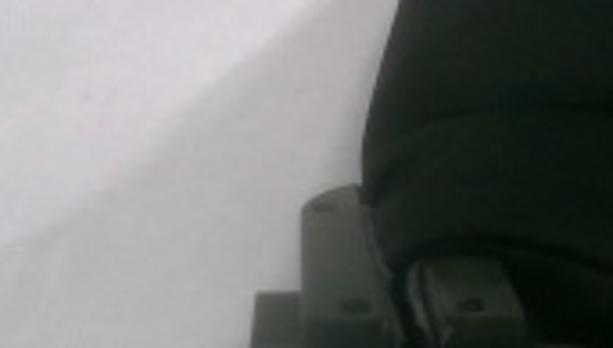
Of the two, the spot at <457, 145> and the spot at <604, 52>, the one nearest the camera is the spot at <457, 145>.
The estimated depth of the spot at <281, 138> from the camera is 145 millimeters.
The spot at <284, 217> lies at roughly 139 millimeters from the camera.
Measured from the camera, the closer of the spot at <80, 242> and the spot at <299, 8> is the spot at <80, 242>.
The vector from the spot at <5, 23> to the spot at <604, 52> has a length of 117 millimeters.
